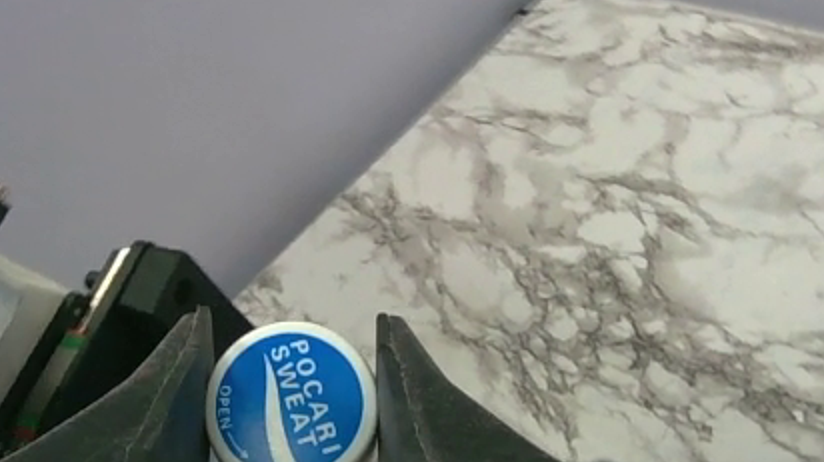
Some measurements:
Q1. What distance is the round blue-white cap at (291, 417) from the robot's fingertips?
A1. 1.0 in.

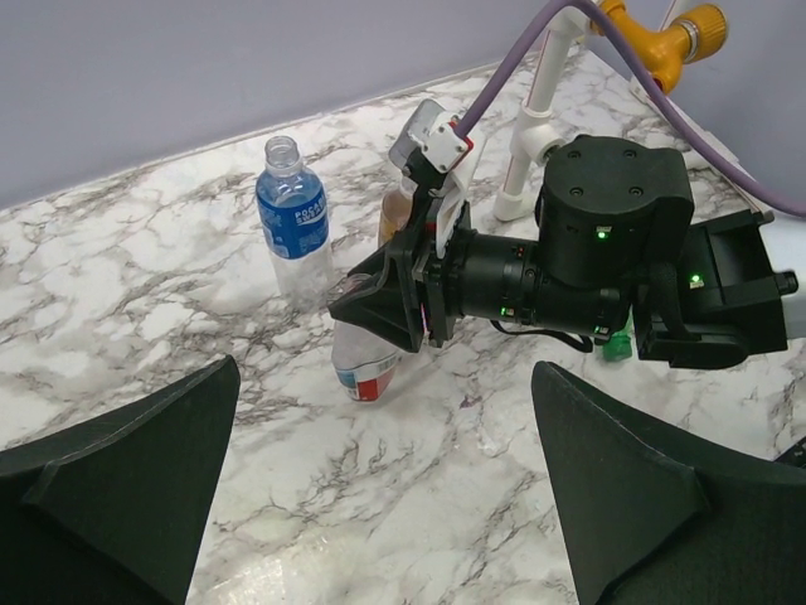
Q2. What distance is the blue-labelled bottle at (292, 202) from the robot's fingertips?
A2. 12.7 in.

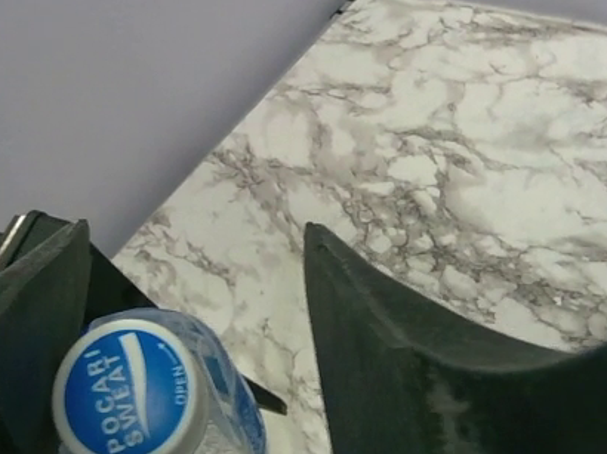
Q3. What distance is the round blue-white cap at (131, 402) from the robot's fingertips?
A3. 1.9 in.

